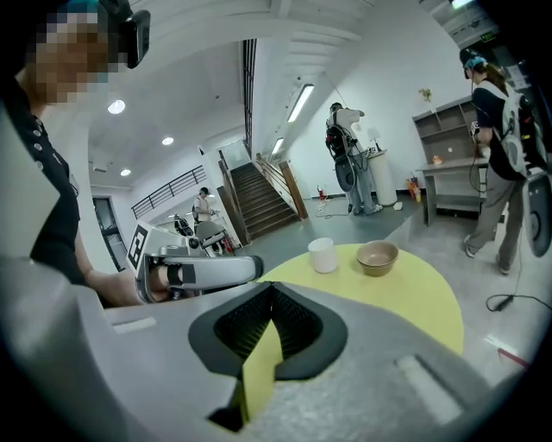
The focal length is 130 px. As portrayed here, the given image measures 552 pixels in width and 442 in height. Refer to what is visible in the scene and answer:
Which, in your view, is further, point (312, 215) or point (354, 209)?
point (312, 215)

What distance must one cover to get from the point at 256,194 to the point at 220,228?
2.09 m

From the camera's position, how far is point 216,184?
7.880ft

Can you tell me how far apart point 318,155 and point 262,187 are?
6.420ft

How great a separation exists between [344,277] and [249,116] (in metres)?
4.47

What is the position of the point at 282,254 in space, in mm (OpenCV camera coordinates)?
(105, 456, 1623)

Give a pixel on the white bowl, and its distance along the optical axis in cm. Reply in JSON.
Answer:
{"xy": [323, 255], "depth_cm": 36.7}

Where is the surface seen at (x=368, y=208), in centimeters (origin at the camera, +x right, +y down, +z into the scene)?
(124.4, -13.0, 149.9)

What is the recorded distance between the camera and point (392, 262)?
0.24 m

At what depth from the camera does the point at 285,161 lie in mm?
2545

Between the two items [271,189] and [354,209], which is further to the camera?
[271,189]

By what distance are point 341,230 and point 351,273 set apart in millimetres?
1332

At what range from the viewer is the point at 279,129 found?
11.204 feet

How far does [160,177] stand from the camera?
5189 millimetres

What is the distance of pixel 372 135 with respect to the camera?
136.2 centimetres

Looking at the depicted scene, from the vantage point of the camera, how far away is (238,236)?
248.7 centimetres

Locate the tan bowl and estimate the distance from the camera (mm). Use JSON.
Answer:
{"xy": [377, 256], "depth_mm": 322}

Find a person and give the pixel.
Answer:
(500, 129)

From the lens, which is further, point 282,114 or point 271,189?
point 271,189

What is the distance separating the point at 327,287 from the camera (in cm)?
32.8
